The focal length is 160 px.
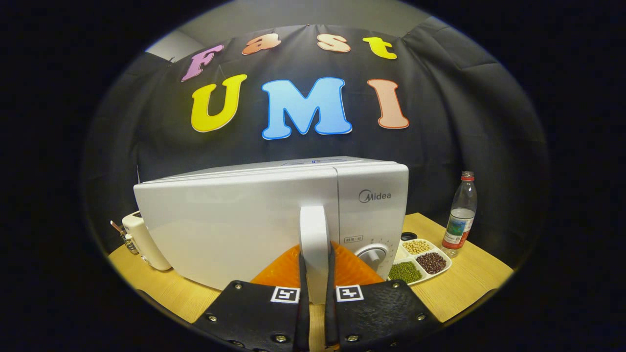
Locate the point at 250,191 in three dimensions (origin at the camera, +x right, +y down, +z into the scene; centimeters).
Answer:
(-6.1, 1.0, 13.6)

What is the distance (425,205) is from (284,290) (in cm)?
75.0

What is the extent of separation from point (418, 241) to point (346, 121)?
531mm

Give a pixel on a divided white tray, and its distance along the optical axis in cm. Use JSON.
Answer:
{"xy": [421, 266], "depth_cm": 22.1}

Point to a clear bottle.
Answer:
(460, 215)

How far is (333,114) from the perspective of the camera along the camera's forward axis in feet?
1.883

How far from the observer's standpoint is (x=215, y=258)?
15.3cm

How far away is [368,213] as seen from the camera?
0.139 meters

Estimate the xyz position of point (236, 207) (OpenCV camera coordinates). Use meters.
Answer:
(-0.078, 0.028, 0.139)

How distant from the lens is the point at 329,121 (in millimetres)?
576

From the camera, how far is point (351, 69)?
557mm

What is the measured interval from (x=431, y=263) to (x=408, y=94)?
0.790m

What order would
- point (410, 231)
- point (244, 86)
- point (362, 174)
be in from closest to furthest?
point (362, 174) → point (410, 231) → point (244, 86)

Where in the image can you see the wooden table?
(469, 278)

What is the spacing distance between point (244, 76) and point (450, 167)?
1.074 m

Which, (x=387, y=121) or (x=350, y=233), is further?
(x=387, y=121)

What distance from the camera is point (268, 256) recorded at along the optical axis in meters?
0.149

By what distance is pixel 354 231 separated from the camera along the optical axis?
0.142m

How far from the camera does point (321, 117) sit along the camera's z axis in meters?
0.573

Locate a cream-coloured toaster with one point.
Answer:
(142, 239)

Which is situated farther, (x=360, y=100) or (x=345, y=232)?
(x=360, y=100)
